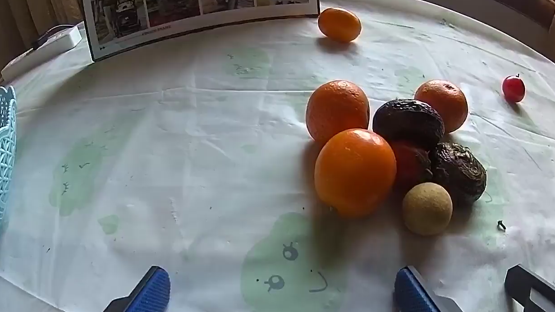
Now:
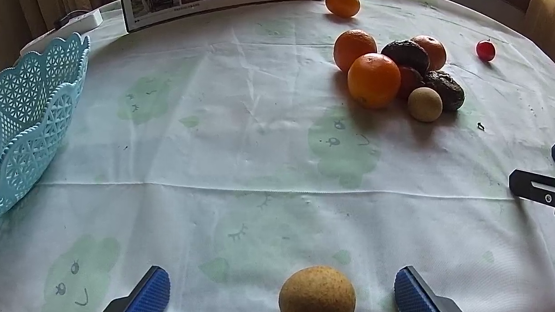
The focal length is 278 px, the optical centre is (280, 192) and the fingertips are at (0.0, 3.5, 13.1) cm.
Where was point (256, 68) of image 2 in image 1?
[203, 136]
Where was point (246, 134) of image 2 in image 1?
[166, 257]
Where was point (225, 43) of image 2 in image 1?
[180, 88]
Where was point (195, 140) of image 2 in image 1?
[111, 256]
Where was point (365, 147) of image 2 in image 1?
[319, 295]
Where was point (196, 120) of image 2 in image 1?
[115, 222]
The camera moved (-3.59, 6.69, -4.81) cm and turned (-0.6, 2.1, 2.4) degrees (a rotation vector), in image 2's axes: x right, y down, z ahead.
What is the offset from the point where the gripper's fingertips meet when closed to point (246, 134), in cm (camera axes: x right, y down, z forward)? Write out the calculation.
In image 1: (166, 257)
Lens distortion: small
With the camera's turn undone = (166, 257) rotated by (0.6, -2.1, -2.4) degrees = (157, 260)
Parallax in y = 260 - 134 = 126 px
Pixels from centre = 260 - 192 = 68 px
Depth = (focal length * move down - pixels from centre * move ahead) / parallax = (278 * 6.69 - 68 * (-4.81)) / 126 = (1859.82 - (-327.08)) / 126 = 2186.9 / 126 = 17.4 cm
Right of the camera = (x - centre x) * depth / focal length = (246 - 280) * 17.4 / 278 = -2.1 cm
Down from the camera = (y - centre y) * depth / focal length = (134 - 192) * 17.4 / 278 = -3.6 cm
Offset = (right, down, depth) - fingertips = (-2.1, -3.6, 17.4) - (0.0, 3.5, 13.1) = (-2.1, -7.1, 4.3) cm
Between the fingers? no
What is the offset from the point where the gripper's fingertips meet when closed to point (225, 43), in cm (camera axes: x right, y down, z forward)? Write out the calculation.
In image 1: (180, 88)
Lens distortion: large, but it mostly cancels out here
With the camera's turn undone = (180, 88) rotated by (0.6, -2.1, -2.4) degrees = (163, 88)
Parallax in x = 163 - 225 = -62 px
Pixels from centre = 163 - 280 = -117 px
Depth = (focal length * move right - pixels from centre * move ahead) / parallax = (278 * (-3.59) - (-117) * (-4.81)) / (-62) = (-998.02 - 562.77) / (-62) = -1560.79 / (-62) = 25.2 cm
Right of the camera ≈ -5.6 cm
Down from the camera ≈ -15.3 cm
Offset = (right, down, depth) - fingertips = (-5.6, -15.3, 25.2) - (0.0, 3.5, 13.1) = (-5.6, -18.8, 12.1) cm
Between the fingers? no
